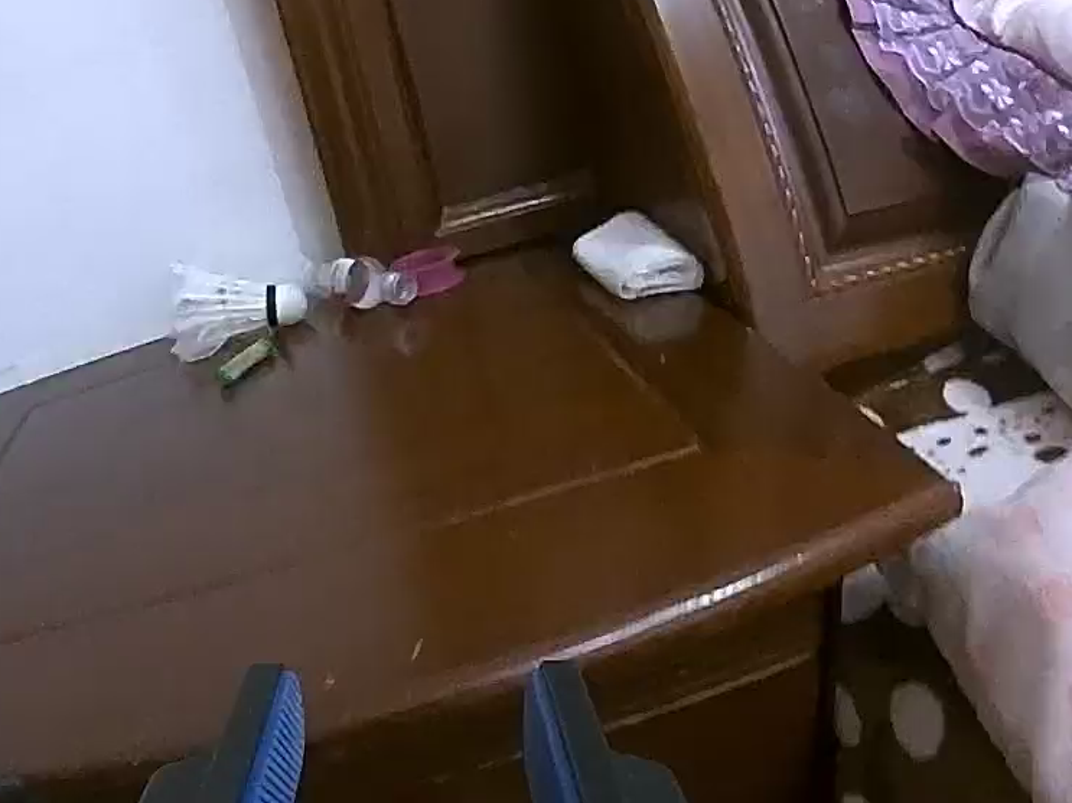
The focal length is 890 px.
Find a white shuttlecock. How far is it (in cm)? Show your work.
Pixel: (212, 307)
Edges: (172, 312), (306, 312)
Size in the image = 306 - 172 = 134 px
True size ≈ 8.1 cm
Depth = focal length * true size / size in the image = 890 * 8.1 / 134 = 53.8 cm
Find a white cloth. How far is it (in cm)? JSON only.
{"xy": [636, 261], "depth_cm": 43.7}
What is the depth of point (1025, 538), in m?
0.233
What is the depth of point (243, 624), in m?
0.279
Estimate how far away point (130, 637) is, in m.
0.286
